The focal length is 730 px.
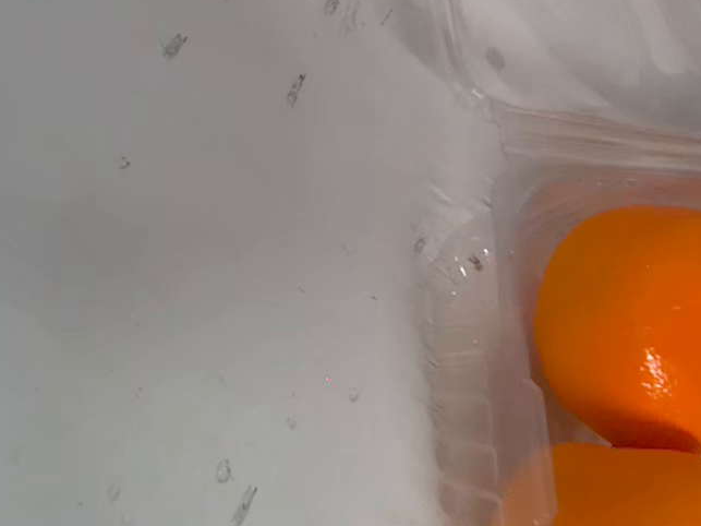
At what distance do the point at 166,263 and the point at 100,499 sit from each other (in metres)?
0.059

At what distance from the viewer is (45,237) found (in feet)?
0.622

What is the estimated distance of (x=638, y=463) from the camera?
20.1cm

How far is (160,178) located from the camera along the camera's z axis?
0.679 ft

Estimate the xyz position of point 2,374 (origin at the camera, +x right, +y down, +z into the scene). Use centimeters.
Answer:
(-8.5, 2.5, 18.0)

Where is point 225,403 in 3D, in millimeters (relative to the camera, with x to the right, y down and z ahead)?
(-35, 36, 207)

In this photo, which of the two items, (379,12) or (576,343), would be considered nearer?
(576,343)

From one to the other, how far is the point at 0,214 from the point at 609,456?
6.74 inches

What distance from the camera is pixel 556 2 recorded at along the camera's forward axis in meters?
0.300

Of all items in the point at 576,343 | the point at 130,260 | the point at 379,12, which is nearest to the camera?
the point at 130,260

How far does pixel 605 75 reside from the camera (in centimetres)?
30.8

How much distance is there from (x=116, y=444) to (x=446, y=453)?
104 millimetres

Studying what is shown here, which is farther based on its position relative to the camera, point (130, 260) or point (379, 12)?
point (379, 12)

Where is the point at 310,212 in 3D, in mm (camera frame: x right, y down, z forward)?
(-13, -16, 229)

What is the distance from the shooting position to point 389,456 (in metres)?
0.230

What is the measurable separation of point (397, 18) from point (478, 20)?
0.038 meters

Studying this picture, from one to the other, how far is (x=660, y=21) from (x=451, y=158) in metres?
0.144

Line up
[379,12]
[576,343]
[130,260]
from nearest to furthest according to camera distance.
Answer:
[130,260], [576,343], [379,12]

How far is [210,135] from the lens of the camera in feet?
0.710

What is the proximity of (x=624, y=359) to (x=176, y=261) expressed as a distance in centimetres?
13.0

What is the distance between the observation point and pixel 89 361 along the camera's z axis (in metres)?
0.191

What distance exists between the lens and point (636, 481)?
197mm
